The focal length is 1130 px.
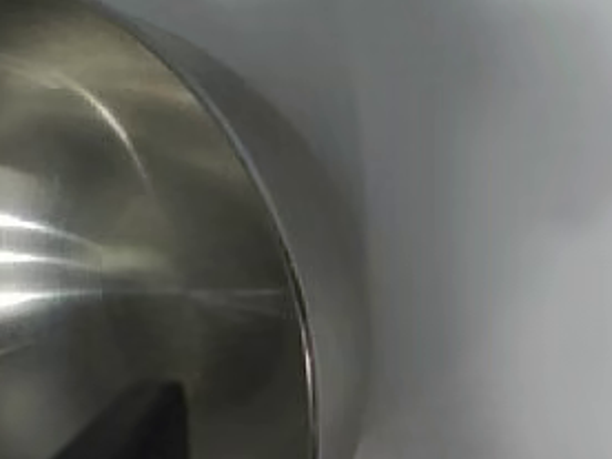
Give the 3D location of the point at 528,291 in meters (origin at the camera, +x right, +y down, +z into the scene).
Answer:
(0.064, 0.018, 0.325)

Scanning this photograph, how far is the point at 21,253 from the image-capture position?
393 millimetres

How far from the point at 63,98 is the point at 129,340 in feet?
0.271

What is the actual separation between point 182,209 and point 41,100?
0.189ft

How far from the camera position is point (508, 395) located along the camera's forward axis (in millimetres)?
330

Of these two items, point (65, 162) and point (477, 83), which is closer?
point (477, 83)

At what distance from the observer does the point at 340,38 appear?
0.348 m

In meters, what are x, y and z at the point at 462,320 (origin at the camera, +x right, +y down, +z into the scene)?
(0.046, 0.027, 0.336)

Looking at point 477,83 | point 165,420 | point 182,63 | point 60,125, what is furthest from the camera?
point 60,125

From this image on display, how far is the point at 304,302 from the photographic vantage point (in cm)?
25.7

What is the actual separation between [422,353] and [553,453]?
0.048m

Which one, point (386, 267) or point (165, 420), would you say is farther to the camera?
point (386, 267)

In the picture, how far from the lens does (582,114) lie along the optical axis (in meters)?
0.314

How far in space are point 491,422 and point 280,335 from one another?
0.233 feet

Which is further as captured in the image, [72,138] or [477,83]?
[72,138]

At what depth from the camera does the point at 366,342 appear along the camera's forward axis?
0.337 metres

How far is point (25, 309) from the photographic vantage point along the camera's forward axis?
0.396 meters

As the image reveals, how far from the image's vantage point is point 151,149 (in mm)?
377

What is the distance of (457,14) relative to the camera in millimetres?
329

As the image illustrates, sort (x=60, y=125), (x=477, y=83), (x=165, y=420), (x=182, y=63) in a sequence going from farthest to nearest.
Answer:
(x=60, y=125) > (x=477, y=83) > (x=182, y=63) > (x=165, y=420)

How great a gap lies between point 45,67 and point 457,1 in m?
0.131

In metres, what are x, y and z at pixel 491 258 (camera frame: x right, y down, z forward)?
(0.054, 0.009, 0.330)

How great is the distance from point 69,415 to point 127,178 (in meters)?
0.082
